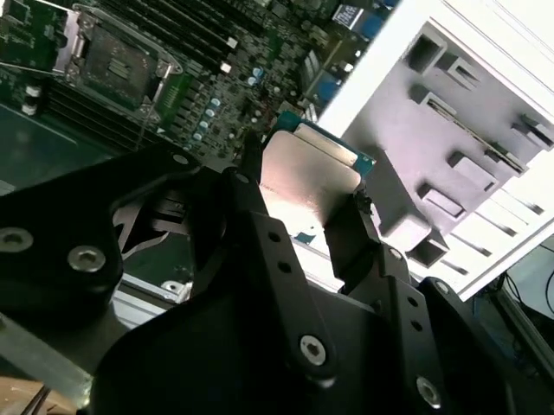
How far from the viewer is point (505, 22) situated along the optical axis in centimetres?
31.0

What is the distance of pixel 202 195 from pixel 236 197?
12mm

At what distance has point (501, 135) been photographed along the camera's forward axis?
0.359m

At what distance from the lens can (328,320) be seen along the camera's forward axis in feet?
0.257

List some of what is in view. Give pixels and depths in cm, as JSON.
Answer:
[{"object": "cpu", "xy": [308, 169], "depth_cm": 14.1}]

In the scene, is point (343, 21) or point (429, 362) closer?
point (429, 362)

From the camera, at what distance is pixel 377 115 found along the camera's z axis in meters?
0.353

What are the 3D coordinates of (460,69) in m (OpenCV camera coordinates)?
(0.169, -0.125, 0.310)

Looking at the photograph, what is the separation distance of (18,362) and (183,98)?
307mm

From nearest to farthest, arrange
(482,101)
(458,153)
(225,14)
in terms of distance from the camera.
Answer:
1. (225,14)
2. (482,101)
3. (458,153)

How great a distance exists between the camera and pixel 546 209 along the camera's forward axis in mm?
414

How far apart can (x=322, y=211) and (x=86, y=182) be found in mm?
97

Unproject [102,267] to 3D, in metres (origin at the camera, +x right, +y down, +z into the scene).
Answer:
(-0.032, 0.012, 0.064)

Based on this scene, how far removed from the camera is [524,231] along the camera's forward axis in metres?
0.433

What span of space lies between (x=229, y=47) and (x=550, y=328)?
2.080 m

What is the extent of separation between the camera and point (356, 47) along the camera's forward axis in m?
0.206

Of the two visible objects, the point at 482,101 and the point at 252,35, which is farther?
the point at 482,101

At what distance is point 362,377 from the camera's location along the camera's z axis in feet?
0.224
